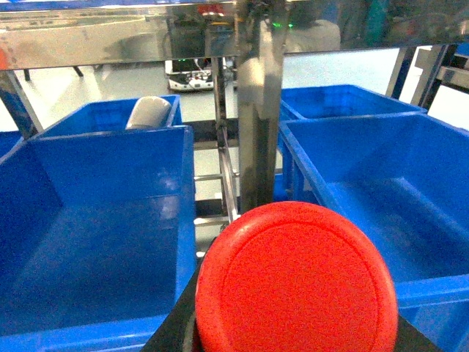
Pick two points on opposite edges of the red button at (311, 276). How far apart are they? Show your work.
Actual span ≈ 4.1 cm
Opposite edges: (198, 276), (390, 276)
Apparent span = 390 - 198 = 192 px
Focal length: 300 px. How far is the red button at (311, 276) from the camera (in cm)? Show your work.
Distance from the camera = focal length · actual span / apparent span = 300 · 4.1 / 192 = 6.4 cm
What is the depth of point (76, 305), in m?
0.471
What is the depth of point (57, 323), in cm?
44.6
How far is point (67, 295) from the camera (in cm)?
48.7
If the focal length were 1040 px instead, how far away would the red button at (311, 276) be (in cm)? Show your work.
Distance from the camera = focal length · actual span / apparent span = 1040 · 4.1 / 192 = 22.2 cm
